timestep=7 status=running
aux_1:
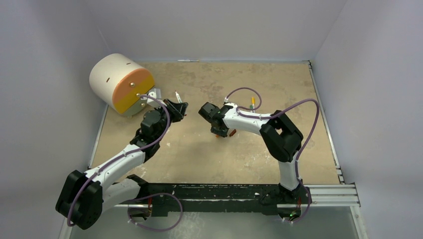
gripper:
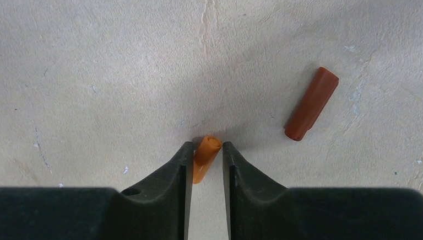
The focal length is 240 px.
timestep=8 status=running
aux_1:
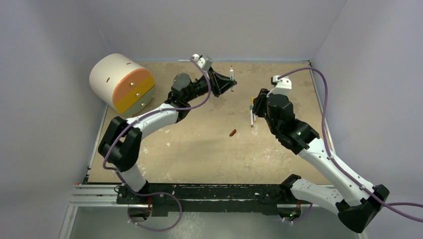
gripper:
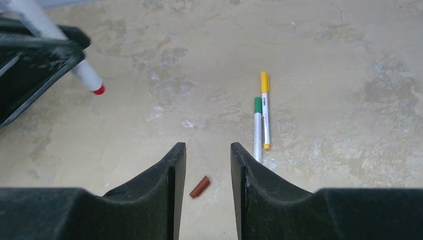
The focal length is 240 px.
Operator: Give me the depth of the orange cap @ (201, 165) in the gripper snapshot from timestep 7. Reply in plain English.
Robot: Maybe 15.0 centimetres.
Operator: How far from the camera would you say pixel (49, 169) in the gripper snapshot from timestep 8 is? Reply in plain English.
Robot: Close to 47.8 centimetres.
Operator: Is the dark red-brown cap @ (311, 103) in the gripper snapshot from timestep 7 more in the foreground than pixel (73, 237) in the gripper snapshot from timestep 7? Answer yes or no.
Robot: no
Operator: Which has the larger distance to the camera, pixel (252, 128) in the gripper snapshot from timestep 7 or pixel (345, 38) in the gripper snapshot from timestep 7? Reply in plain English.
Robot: Pixel (252, 128) in the gripper snapshot from timestep 7, it's more distant.
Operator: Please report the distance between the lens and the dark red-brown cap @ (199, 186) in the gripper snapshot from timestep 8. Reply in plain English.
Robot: Close to 39.6 centimetres.
